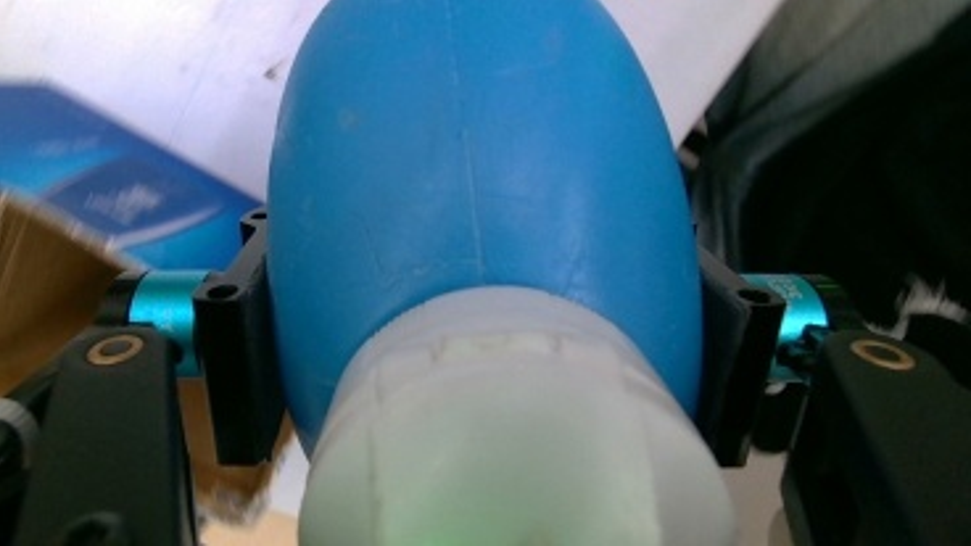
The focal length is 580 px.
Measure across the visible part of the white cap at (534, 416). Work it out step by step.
Actual size ≈ 3.6 cm
Opposite edges: (328, 416), (684, 416)
Size in pixels = 684 - 328 = 356 px
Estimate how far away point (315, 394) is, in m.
0.081
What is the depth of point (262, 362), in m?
0.086
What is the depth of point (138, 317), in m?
0.084
